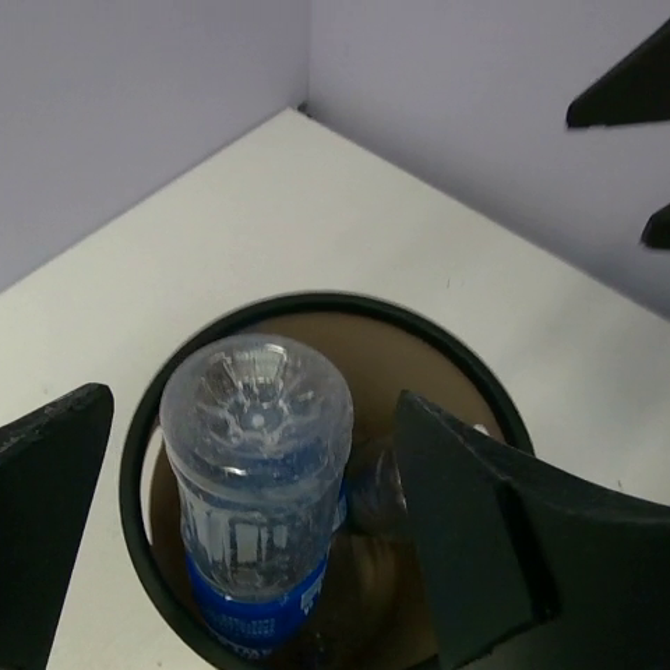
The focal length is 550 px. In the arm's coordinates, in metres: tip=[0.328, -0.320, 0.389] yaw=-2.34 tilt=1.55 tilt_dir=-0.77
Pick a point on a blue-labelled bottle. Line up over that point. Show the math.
Blue-labelled bottle: pixel (249, 561)
Spot straight below the gripper: (252, 456)
Error right in the image: about -0.002 m
Error up in the image: about -0.018 m
Image right, in the arm's axes = (cos(yaw), sin(yaw)) = (cos(-2.34), sin(-2.34)) = (-0.696, -0.718)
Image up, in the arm's axes = (-sin(yaw), cos(yaw)) = (0.718, -0.696)
Move = error right * image right + error up * image up = -0.002 * (-0.696, -0.718) + (-0.018) * (0.718, -0.696) = (-0.012, 0.014) m
New position = tip + move = (0.328, -0.320) + (-0.012, 0.014) = (0.316, -0.306) m
Distance to move = sqrt((-0.012)^2 + 0.014^2) = 0.018 m
Lined up to begin with (within 0.02 m)? 0.018 < 0.02, so yes
